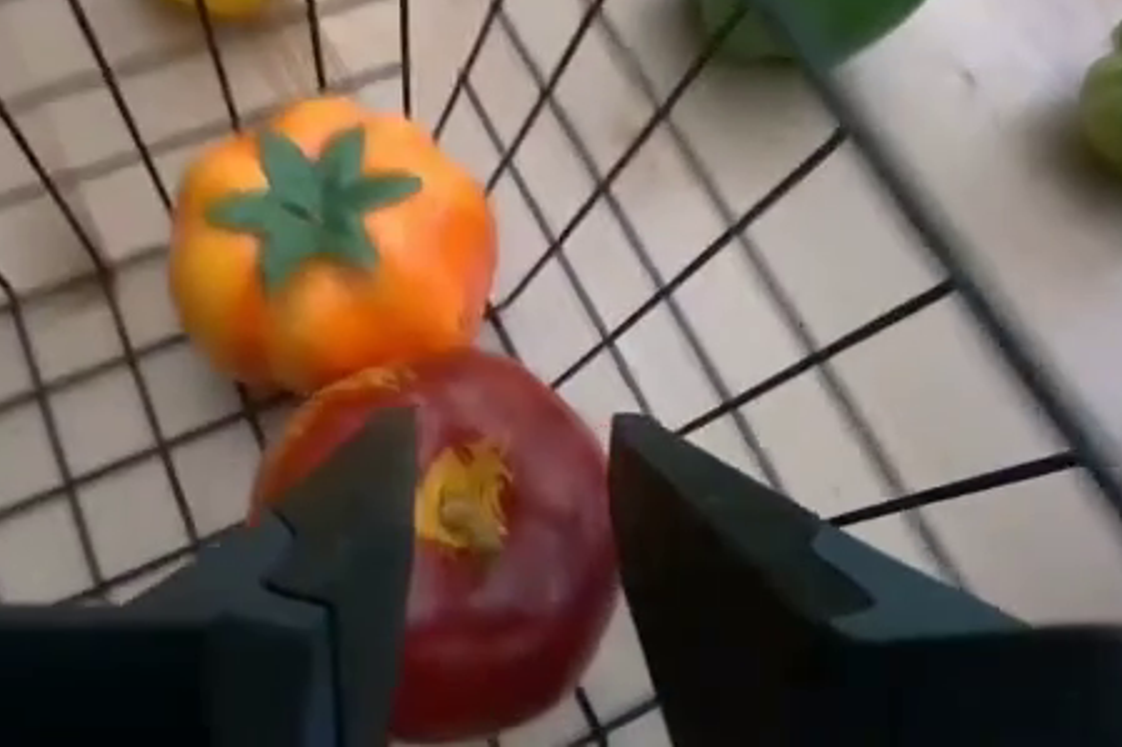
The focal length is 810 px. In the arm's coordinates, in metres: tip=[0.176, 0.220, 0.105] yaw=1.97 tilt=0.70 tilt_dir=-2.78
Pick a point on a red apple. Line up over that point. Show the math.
Red apple: at (466, 560)
Going straight down, the gripper lands at: (497, 473)
Offset right in the image ≈ -0.006 m
Offset up in the image ≈ -0.015 m
Image right, in the arm's axes = (cos(yaw), sin(yaw)) = (cos(1.97), sin(1.97)) = (-0.389, 0.921)
Image up, in the arm's axes = (-sin(yaw), cos(yaw)) = (-0.921, -0.389)
Move = offset right × image right + offset up × image up = -0.006 × (-0.389, 0.921) + (-0.015) × (-0.921, -0.389) = (0.016, 0.000) m
Goal = tip + move = (0.176, 0.220) + (0.016, 0.000) = (0.192, 0.220) m
Length of the move = √(0.016² + 0.000²) = 0.016 m
Lined up to begin with (within 0.02 m)? 0.016 < 0.02, so yes
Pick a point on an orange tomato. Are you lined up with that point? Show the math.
Orange tomato: at (328, 258)
Going straight down, the gripper lands at: (497, 473)
Offset right in the image ≈ -0.034 m
Offset up in the image ≈ 0.048 m
Image right, in the arm's axes = (cos(yaw), sin(yaw)) = (cos(1.97), sin(1.97)) = (-0.389, 0.921)
Image up, in the arm's axes = (-sin(yaw), cos(yaw)) = (-0.921, -0.389)
Move = offset right × image right + offset up × image up = -0.034 × (-0.389, 0.921) + 0.048 × (-0.921, -0.389) = (-0.031, -0.050) m
Goal = tip + move = (0.176, 0.220) + (-0.031, -0.050) = (0.145, 0.170) m
Length of the move = √((-0.031)² + (-0.050)²) = 0.059 m
Lined up (within 0.02 m)? 0.059 ≥ 0.02, so no
